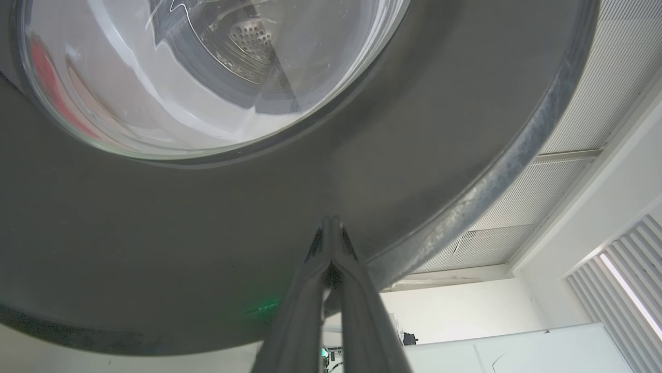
Tell me the distance between the camera and point [584, 360]. Reply in plain English. From the viewpoint of this photo, point [584, 360] is 1.05 m away.
Please estimate how far point [600, 196] lies from point [479, 300]. Reply in plain English. The distance separating point [600, 196] and point [479, 300] is roughly 1.25 m.
Guess how far point [574, 186] is from the lens. Reply in plain English. Along the camera's viewing axis, point [574, 186] is 1.76 m out.
how much farther is point [479, 300] compared to point [583, 267]
Reply in plain English. Behind point [583, 267], at a greater camera distance, sits point [479, 300], by 0.46 m.
what depth is point [527, 216] at
Reply in plain English. The camera sees point [527, 216] at a depth of 2.01 m.
depth from camera for point [581, 247]
Reply in plain English. The distance between the lens and point [581, 247] is 1.78 m.
